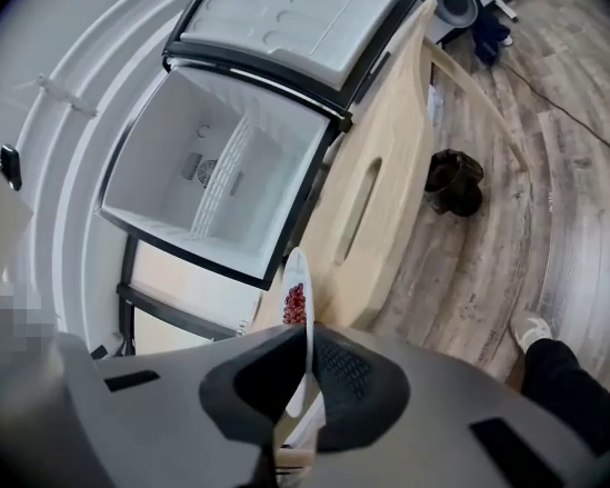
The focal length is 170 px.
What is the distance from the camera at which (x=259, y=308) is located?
0.590 metres

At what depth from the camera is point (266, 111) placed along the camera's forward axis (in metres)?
0.348

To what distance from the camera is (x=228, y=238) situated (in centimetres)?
49.9

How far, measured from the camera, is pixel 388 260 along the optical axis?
3.94 inches

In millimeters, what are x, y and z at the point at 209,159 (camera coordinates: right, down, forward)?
(-305, -266, 459)

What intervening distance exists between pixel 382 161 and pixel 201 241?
1.265 ft

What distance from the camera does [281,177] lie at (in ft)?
1.684

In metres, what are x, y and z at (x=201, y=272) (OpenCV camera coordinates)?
(-0.726, 0.205, 1.072)

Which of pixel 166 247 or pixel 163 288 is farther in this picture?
pixel 163 288

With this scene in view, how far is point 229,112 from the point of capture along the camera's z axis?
0.384m

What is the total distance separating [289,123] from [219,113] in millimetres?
234

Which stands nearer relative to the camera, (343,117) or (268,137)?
(343,117)

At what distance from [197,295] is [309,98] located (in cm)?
131.3

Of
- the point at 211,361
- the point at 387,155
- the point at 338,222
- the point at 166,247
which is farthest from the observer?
the point at 166,247

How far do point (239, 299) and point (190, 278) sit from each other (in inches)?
15.13

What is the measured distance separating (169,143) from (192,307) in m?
1.137

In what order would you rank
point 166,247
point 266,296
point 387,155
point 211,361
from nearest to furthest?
point 211,361
point 387,155
point 166,247
point 266,296

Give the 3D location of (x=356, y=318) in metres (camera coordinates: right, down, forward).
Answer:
(0.034, 0.050, 0.103)

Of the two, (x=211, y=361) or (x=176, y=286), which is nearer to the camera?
(x=211, y=361)

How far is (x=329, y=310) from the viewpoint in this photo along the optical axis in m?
0.140

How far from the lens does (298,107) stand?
308 millimetres

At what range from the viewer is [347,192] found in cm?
20.1

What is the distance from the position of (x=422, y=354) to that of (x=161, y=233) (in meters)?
0.418
